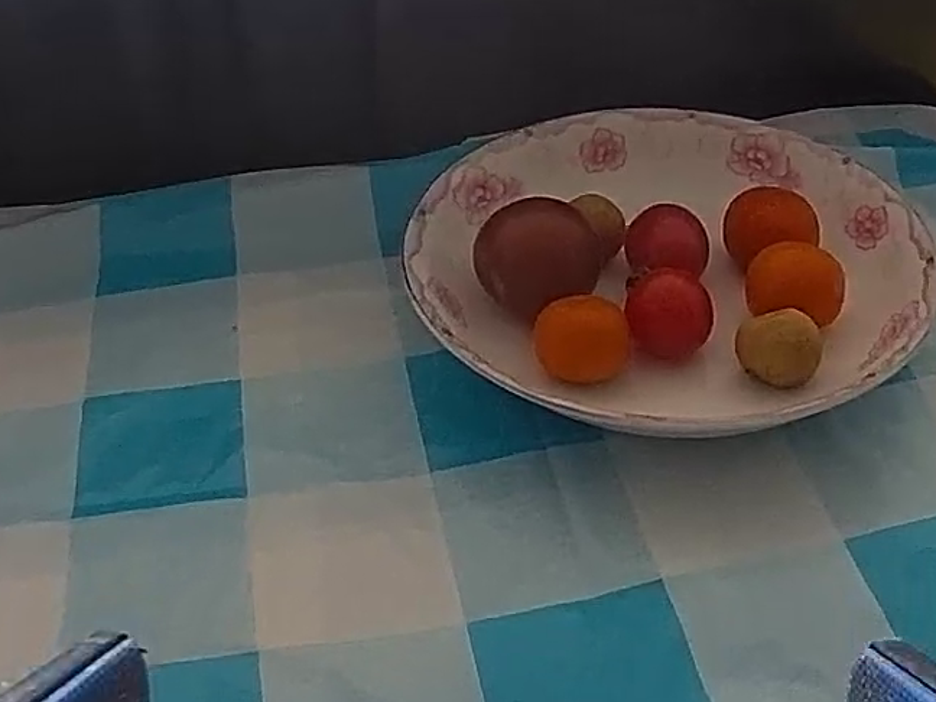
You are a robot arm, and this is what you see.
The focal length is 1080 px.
Is the red fruit seen at (668, 309) narrow enough to fit between fingers with a 6 centimetres opening?
A: Yes
B: No
A
Which 3D move takes the white flowered plate seen at (691, 159) to the red fruit seen at (668, 309), stated as camera left/right, up/down and forward/back distances?
A: left by 2.3 centimetres; up by 6.5 centimetres; back by 7.7 centimetres
B: right by 2.3 centimetres; down by 6.5 centimetres; back by 7.7 centimetres
C: left by 2.3 centimetres; down by 6.5 centimetres; back by 7.7 centimetres
D: right by 2.3 centimetres; up by 6.5 centimetres; back by 7.7 centimetres
C
Which way does the orange seen at (803, 276) need to move, left or right, to be horizontally centred in the photo?
A: left
B: right
A
is the white flowered plate seen at (691, 159) down or up from the orange seen at (803, 276) in the frame
A: up
B: down
A
